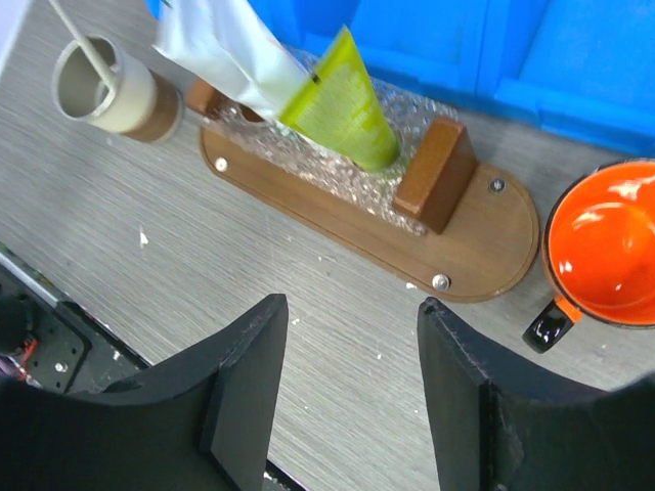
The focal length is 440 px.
Q: So how far away from us is the point at 148,384 in this picture?
A: Maybe 7.6 centimeters.
Q: What's the camera depth reading for the point at 250,285?
A: Roughly 40.4 centimeters.
Q: Which is closest to the camera between the point at 470,361 and the point at 372,54?
A: The point at 470,361 is the nearer one.
Q: what depth is the point at 317,437 at
A: 36.3 centimeters or so.
